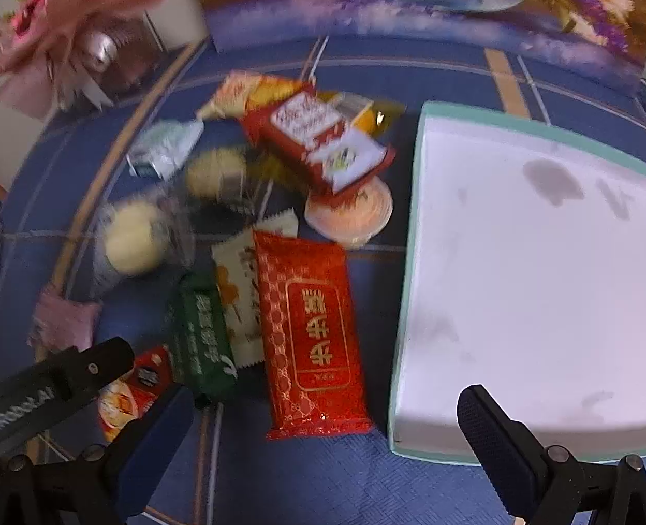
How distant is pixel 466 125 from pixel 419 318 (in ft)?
0.508

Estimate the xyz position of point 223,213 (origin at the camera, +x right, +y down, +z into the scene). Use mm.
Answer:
(-77, -39, 237)

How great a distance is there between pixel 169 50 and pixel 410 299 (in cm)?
57.1

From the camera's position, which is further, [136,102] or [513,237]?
[136,102]

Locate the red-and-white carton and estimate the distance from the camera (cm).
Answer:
(318,140), 16.4 cm

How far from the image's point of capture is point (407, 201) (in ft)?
0.698

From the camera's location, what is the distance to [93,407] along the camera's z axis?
0.190 m

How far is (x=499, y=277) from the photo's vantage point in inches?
6.98

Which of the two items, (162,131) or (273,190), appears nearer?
(273,190)

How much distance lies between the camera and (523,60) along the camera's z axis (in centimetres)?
26.8

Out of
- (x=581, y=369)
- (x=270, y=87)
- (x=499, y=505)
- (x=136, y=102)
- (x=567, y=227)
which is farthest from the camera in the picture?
(x=136, y=102)

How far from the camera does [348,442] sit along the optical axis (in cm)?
15.8

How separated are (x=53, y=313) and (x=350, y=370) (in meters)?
0.247

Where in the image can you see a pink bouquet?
(74, 31)

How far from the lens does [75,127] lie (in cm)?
39.6

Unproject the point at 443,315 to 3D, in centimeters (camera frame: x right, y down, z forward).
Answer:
(7.1, 3.0, 17.5)

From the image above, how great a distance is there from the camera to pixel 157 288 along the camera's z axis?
8.72 inches

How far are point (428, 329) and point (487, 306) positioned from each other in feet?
0.132

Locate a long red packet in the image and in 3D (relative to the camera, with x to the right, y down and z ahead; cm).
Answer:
(312, 326), at (-0.5, 3.4, 16.5)

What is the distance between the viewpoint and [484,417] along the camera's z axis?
0.078 m
